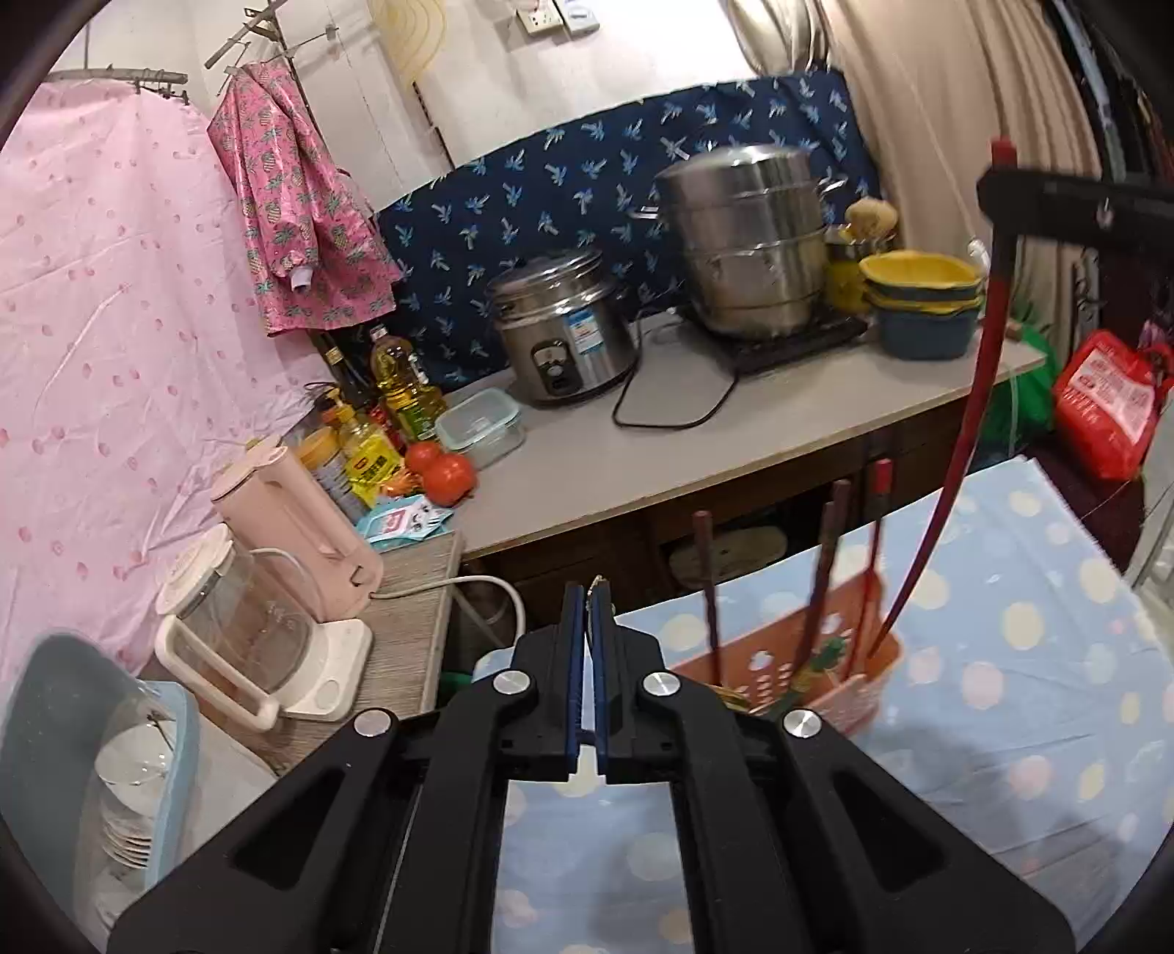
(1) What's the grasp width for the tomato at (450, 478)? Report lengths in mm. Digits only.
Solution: 88
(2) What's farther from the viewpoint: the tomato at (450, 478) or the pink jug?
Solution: tomato
